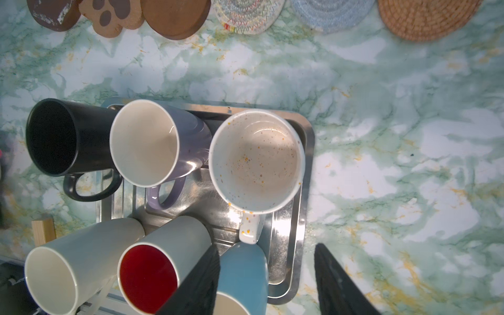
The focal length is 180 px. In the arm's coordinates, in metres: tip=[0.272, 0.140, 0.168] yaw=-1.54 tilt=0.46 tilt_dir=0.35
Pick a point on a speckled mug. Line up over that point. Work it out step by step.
Speckled mug: at (256, 158)
Spot straight below the gripper: (273, 212)
Offset right in the image ≈ -0.033 m
Offset up in the image ≈ 0.041 m
Image right, in the arm's axes = (cos(yaw), sin(yaw)) = (cos(-1.54), sin(-1.54)) = (0.031, -1.000)
Image up, in the arm's axes = (-sin(yaw), cos(yaw)) = (1.000, 0.031)
Move = offset right × image right + offset up × image up = -0.033 × (0.031, -1.000) + 0.041 × (1.000, 0.031) = (0.040, 0.034) m
Target = tip + move = (0.272, 0.140) + (0.040, 0.034) = (0.312, 0.174) m
Length of the move = √(0.040² + 0.034²) = 0.052 m
Lined up already (within 0.02 m)? 0.052 ≥ 0.02, so no
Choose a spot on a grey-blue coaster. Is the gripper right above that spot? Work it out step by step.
Grey-blue coaster: at (328, 15)
Spot straight below the gripper: (273, 212)
Offset right in the image ≈ 0.060 m
Offset up in the image ≈ 0.212 m
Image right, in the arm's axes = (cos(yaw), sin(yaw)) = (cos(-1.54), sin(-1.54)) = (0.031, -1.000)
Image up, in the arm's axes = (-sin(yaw), cos(yaw)) = (1.000, 0.031)
Move = offset right × image right + offset up × image up = 0.060 × (0.031, -1.000) + 0.212 × (1.000, 0.031) = (0.214, -0.053) m
Target = tip + move = (0.272, 0.140) + (0.214, -0.053) = (0.486, 0.087) m
Length of the move = √(0.214² + (-0.053)²) = 0.220 m
Lined up (within 0.02 m)? 0.220 ≥ 0.02, so no
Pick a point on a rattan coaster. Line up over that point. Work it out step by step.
Rattan coaster: at (419, 20)
Spot straight below the gripper: (273, 212)
Offset right in the image ≈ 0.164 m
Offset up in the image ≈ 0.199 m
Image right, in the arm's axes = (cos(yaw), sin(yaw)) = (cos(-1.54), sin(-1.54)) = (0.031, -1.000)
Image up, in the arm's axes = (-sin(yaw), cos(yaw)) = (1.000, 0.031)
Move = offset right × image right + offset up × image up = 0.164 × (0.031, -1.000) + 0.199 × (1.000, 0.031) = (0.204, -0.158) m
Target = tip + move = (0.272, 0.140) + (0.204, -0.158) = (0.476, -0.018) m
Length of the move = √(0.204² + (-0.158)²) = 0.258 m
Lined up already (within 0.02 m)? 0.258 ≥ 0.02, so no
